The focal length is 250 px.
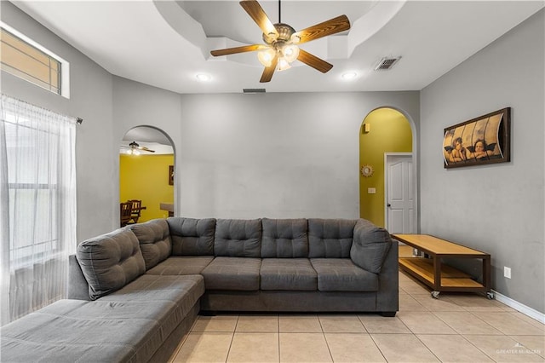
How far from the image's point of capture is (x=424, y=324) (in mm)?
2412

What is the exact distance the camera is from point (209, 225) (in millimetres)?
3191

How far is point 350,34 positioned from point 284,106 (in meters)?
1.68

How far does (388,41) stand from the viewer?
2865mm

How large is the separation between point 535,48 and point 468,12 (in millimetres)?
767

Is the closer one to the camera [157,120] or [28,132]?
[28,132]

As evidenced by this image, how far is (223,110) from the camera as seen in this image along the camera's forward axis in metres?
4.55

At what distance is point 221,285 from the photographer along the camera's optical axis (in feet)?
8.17

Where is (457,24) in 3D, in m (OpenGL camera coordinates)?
(1.90, 1.61, -2.58)

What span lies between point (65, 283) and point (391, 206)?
5.80m

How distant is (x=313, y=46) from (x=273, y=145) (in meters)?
1.74

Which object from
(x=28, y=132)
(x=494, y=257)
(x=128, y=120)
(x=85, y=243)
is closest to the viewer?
(x=85, y=243)

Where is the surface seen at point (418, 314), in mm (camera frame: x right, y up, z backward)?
(1496, -1365, -2584)

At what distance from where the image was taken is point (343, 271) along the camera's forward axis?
2541mm

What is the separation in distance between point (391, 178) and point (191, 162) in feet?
14.2

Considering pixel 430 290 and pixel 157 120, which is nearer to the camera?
pixel 430 290

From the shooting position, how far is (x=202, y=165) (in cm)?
455

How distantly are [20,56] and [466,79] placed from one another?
16.7 ft

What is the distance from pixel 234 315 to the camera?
2.58 m

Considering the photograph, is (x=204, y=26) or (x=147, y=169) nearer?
(x=204, y=26)

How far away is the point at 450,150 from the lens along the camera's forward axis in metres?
3.54

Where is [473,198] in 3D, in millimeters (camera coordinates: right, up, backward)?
(2564, -212, -3225)

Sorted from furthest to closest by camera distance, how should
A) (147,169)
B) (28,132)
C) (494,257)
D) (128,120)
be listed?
1. (147,169)
2. (128,120)
3. (494,257)
4. (28,132)
